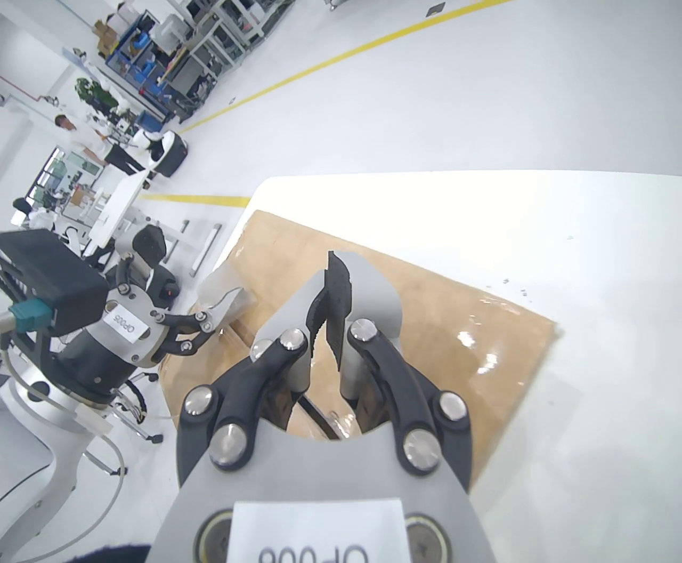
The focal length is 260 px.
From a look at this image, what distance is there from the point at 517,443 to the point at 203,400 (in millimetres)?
281

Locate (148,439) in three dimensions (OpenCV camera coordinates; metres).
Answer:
(-1.029, 0.941, 1.440)

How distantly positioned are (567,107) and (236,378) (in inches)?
55.78

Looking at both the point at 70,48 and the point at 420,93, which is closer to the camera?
the point at 420,93

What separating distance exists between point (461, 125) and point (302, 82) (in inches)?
69.83

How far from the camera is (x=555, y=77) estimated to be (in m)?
0.938

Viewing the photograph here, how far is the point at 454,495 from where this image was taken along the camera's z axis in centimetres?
5.2

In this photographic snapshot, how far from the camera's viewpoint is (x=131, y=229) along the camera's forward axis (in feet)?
0.826

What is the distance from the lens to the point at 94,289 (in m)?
0.147

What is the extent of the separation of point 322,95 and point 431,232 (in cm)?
213.2

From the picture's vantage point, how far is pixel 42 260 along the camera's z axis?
13.6cm

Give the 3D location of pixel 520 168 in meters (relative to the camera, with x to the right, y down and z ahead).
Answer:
(0.727, -0.406, 0.905)

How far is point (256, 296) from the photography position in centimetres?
25.6

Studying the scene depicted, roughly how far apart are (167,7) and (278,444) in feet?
21.512

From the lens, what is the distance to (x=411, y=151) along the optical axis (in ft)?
4.043

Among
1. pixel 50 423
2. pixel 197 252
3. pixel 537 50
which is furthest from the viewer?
pixel 197 252

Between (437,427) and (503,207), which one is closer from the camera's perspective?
(437,427)

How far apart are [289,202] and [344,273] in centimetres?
51.0

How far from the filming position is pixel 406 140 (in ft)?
4.194

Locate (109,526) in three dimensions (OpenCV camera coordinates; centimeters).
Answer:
(-134.8, 155.2, 144.0)

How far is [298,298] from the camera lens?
10.7 cm

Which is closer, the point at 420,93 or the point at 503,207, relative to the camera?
the point at 503,207

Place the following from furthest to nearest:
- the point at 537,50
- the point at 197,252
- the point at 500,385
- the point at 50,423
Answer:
the point at 197,252 → the point at 537,50 → the point at 50,423 → the point at 500,385
